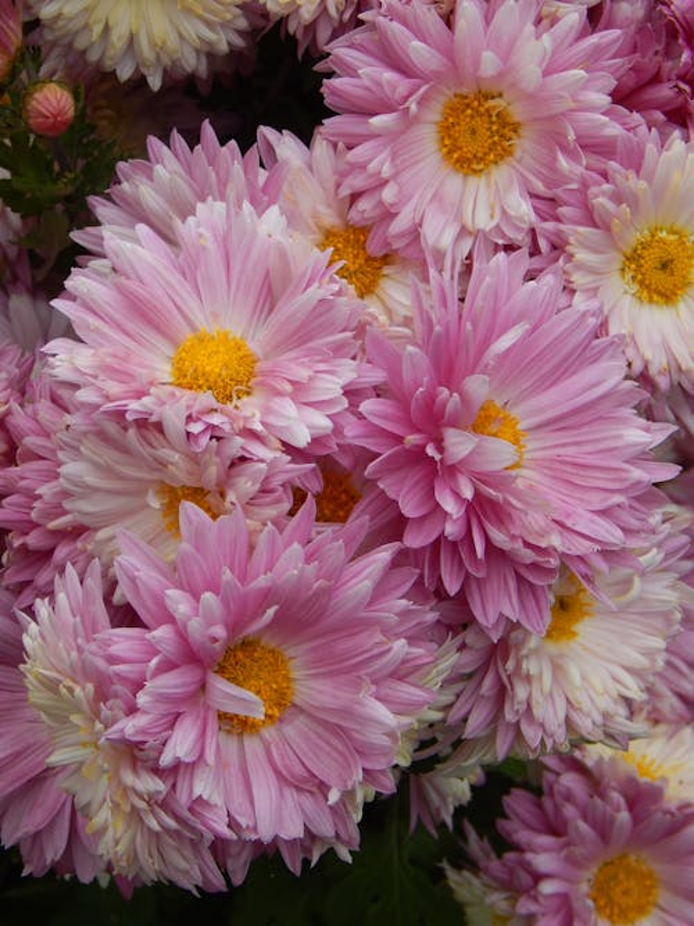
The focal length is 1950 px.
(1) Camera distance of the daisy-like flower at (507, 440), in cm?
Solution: 36.9 cm.
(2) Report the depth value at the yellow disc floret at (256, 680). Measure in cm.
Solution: 35.9 cm.
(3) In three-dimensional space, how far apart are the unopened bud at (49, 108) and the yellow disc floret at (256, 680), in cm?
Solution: 12.2 cm.
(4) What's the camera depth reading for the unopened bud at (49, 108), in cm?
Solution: 38.9 cm.
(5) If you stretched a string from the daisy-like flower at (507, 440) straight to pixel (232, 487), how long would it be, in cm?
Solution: 5.6 cm.
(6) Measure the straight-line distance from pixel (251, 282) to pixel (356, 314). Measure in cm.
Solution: 2.1 cm.
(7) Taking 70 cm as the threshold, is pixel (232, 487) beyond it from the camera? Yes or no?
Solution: No.
